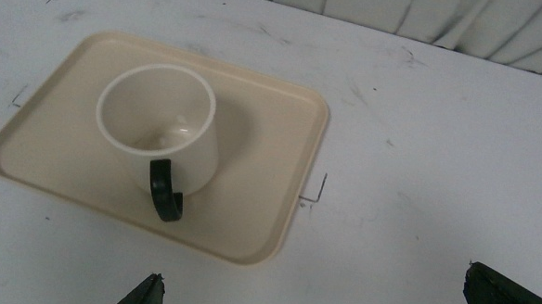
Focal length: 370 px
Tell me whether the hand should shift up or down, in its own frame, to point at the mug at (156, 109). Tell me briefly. You'd move down.
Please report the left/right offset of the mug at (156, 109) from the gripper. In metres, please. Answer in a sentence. The TCP must translate sideways to align with the mug at (156, 109), by 0.120 metres to the left.
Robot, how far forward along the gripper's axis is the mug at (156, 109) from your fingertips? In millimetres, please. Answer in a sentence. The gripper's remaining advance to be level with the mug at (156, 109) is 278 millimetres.
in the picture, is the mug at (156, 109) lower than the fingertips No.
